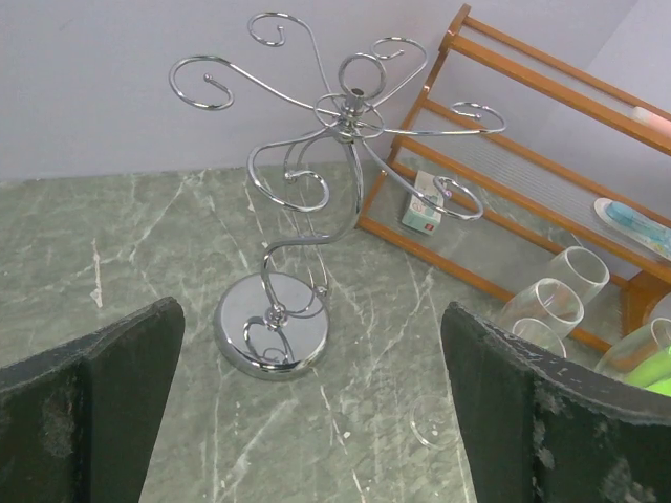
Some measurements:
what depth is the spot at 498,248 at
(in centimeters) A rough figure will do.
78 centimetres
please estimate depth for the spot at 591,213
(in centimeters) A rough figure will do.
66 centimetres
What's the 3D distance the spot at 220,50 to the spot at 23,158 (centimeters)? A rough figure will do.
30 centimetres
